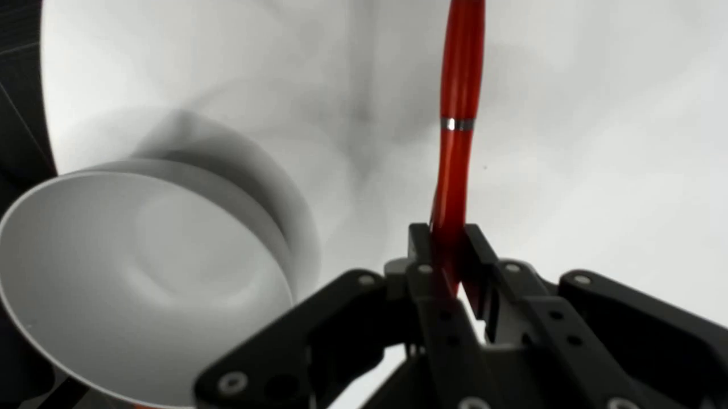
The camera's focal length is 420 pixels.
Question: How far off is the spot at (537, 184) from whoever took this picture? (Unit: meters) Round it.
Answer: Roughly 0.27 m

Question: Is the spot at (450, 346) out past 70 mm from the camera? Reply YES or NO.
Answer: YES

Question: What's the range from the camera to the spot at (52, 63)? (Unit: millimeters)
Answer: Roughly 246 mm

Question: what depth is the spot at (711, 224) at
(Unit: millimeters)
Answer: Roughly 275 mm

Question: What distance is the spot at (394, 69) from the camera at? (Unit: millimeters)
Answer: Roughly 238 mm

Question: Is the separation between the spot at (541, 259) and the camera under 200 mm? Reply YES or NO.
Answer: NO

